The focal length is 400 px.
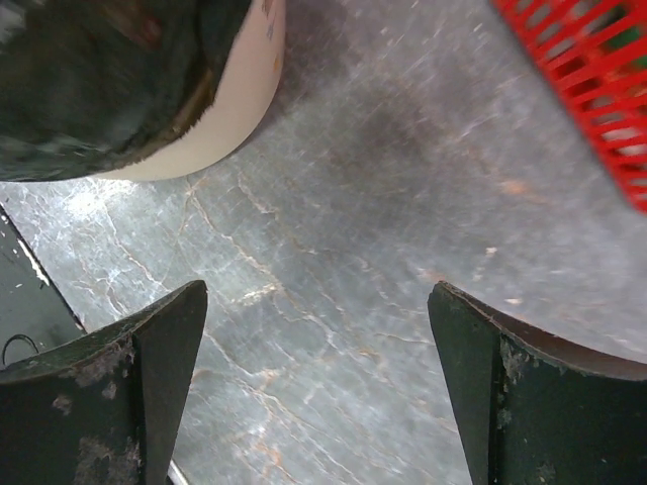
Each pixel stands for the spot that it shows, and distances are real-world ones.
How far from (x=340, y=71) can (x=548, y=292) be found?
0.257m

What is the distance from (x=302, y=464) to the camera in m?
0.341

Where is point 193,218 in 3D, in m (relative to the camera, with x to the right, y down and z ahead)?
(-0.106, -0.021, 0.327)

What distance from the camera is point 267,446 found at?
0.339 metres

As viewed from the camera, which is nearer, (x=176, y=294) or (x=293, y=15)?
(x=176, y=294)

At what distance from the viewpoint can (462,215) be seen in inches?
13.07

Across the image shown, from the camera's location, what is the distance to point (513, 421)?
0.286 ft

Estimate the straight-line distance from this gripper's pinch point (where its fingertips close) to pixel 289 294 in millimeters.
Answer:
186

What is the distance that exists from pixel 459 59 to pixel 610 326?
0.264 m

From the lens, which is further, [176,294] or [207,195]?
[207,195]

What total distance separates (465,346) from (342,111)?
0.831 ft

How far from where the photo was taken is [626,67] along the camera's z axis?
0.242 m

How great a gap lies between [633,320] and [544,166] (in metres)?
0.157

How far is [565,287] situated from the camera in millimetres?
338

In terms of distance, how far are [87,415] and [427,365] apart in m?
0.305

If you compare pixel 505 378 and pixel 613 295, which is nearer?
pixel 505 378

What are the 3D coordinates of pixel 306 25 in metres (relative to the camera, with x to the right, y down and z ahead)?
(-0.012, -0.177, 0.320)

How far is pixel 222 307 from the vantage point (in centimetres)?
33.1

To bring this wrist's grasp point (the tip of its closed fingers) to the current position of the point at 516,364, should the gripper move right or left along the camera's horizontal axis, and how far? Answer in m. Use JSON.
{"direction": "right", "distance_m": 0.044}

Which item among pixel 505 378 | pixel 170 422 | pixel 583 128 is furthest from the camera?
pixel 583 128

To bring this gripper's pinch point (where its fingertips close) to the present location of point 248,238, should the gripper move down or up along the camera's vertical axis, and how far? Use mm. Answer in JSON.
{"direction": "up", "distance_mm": 22}

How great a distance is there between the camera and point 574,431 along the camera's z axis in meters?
0.066

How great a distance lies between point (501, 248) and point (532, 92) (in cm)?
13.2

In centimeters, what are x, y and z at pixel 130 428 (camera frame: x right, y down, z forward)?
(-4.4, 4.3, 9.1)

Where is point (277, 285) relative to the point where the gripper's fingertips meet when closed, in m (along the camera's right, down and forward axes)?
(-0.035, 0.017, 0.182)

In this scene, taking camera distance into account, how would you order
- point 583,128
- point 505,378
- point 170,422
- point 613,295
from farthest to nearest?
point 613,295 → point 583,128 → point 170,422 → point 505,378

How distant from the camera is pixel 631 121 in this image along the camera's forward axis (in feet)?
0.875
